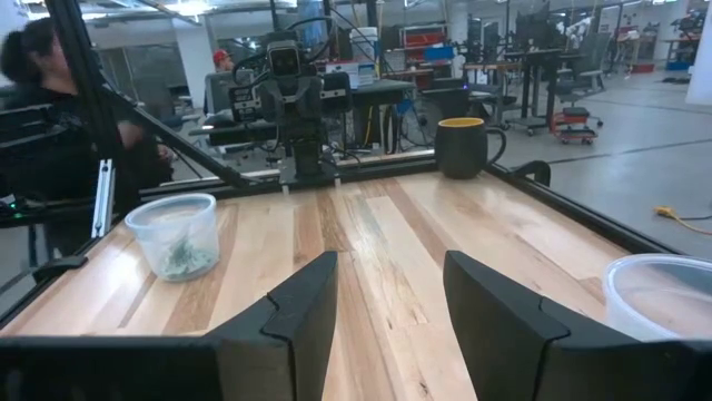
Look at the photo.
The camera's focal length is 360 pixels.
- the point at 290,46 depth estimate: 0.549 meters
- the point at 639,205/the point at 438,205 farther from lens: The point at 639,205
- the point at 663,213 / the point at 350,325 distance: 2.953 meters
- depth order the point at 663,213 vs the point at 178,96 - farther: The point at 178,96
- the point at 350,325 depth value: 0.358 meters
